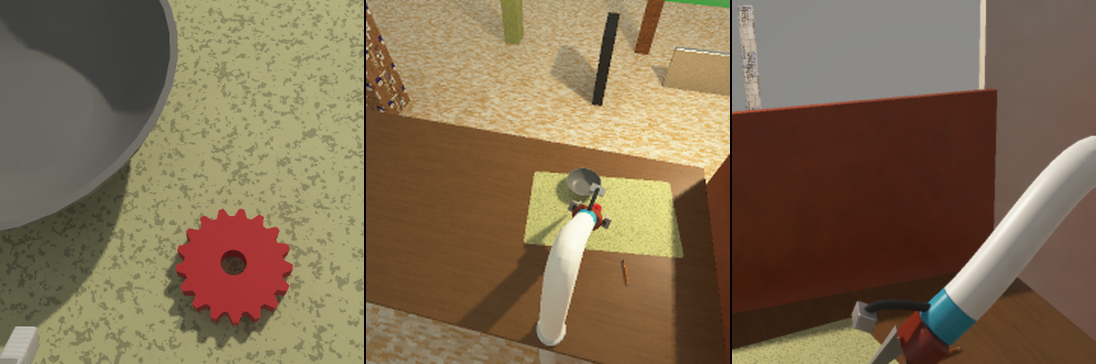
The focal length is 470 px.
- Depth reading at the gear at pixel (240, 246)?
- 18.1 cm.
- Please verify whether the lens is less than 10 cm from the spot at pixel (61, 73).
- no
- Along the viewing direction, how far away is the spot at pixel (42, 223)?
- 20.1 cm from the camera.
- Estimate depth: the spot at pixel (328, 325).
- Looks like 17.5 cm.
- Please tell me the depth of the spot at pixel (292, 73) as seen from the camera.
- Around 22.3 cm.
- quick q: the spot at pixel (8, 182) under 9 cm from the cam?
- no
- Camera-to-spot at pixel (247, 192) range?
- 20.0 cm.
